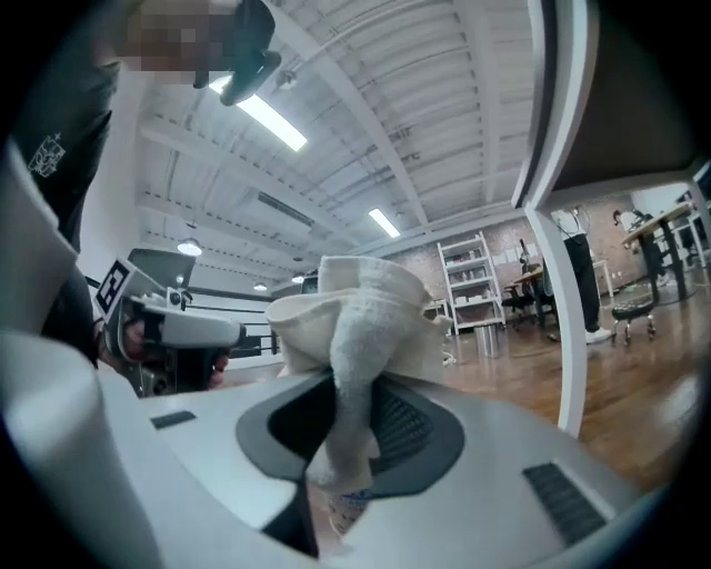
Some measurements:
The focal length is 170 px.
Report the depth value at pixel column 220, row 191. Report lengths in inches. Its depth is about 100 inches.
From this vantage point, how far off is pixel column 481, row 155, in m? Approximately 2.20 meters.
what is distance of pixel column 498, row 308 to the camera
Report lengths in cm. It's 305 centimeters away.
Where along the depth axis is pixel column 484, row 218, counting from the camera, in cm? 348 centimeters.
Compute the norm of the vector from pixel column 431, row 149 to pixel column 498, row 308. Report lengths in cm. roughly 348 centimeters
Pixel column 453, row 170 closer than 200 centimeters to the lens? No
